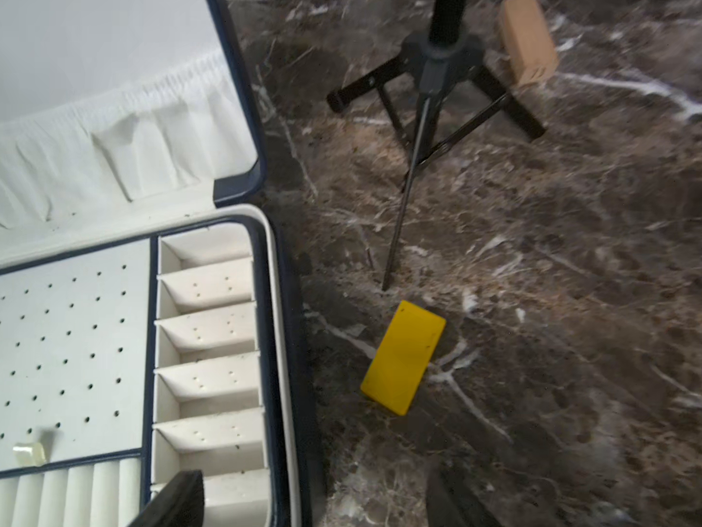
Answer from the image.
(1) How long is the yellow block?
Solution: My estimate is 2.3 inches.
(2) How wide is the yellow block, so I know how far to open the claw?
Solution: I'd put it at 1.1 inches.
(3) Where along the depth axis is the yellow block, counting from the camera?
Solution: About 7.7 inches from the camera.
